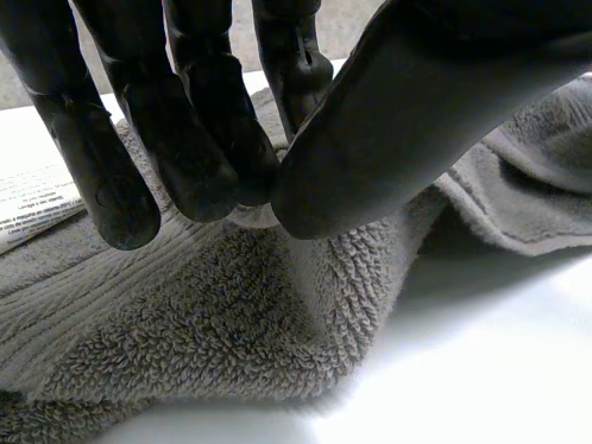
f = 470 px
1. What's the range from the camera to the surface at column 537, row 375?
6.9 inches
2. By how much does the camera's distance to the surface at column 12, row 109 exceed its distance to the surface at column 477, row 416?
18.1 inches
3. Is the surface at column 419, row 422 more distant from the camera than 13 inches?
No
